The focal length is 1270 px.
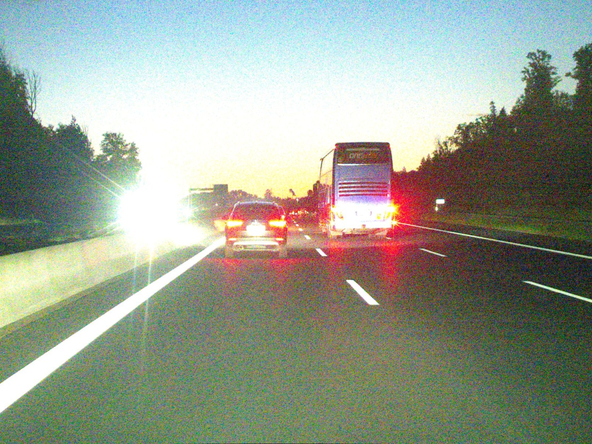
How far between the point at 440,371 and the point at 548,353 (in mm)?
2012

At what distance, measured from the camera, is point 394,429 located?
28.0ft

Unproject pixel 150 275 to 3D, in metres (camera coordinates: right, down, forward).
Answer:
(-2.93, 1.08, 25.39)

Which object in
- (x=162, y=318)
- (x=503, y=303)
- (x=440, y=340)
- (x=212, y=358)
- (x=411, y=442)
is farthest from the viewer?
(x=503, y=303)

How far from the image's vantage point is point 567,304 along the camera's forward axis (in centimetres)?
1923

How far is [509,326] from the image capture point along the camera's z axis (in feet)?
51.4

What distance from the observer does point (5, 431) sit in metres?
8.36

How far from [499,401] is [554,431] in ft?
4.39

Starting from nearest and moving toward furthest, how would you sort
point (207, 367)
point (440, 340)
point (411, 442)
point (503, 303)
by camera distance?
point (411, 442)
point (207, 367)
point (440, 340)
point (503, 303)

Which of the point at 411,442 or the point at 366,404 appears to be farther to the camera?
the point at 366,404

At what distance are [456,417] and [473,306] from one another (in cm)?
990

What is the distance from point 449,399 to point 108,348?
4.40 meters

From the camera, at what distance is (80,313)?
17.0m

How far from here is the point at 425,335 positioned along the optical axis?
47.8 feet

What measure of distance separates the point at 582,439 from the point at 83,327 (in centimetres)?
832

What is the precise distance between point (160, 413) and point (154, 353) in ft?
10.9

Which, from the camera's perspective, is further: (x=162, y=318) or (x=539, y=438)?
(x=162, y=318)

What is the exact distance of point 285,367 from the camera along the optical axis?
11599mm

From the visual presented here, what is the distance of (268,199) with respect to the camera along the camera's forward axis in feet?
114

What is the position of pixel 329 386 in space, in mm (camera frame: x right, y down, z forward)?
(275, 1356, 10557)

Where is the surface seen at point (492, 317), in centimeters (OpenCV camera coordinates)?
(261, 126, 1695)

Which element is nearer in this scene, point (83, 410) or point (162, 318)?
point (83, 410)

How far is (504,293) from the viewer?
21.3 meters
